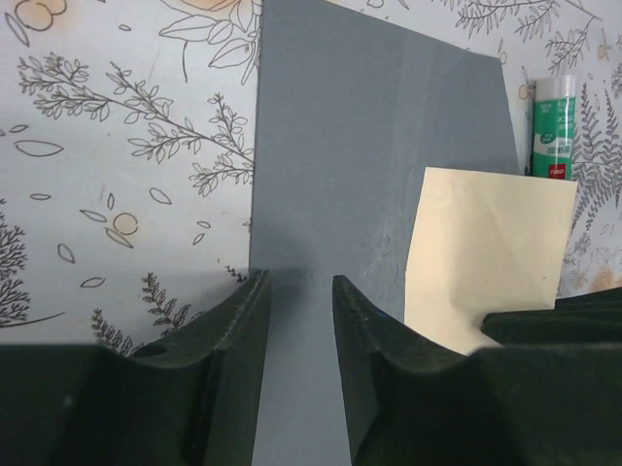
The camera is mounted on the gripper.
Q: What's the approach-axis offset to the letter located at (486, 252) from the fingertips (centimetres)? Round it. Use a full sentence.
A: The forward distance from the fingertips along the gripper's pointing direction to the letter located at (486, 252) is 4 cm.
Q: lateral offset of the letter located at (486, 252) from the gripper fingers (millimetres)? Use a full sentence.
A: Measured sideways from the fingers, the position of the letter located at (486, 252) is 95 mm right.
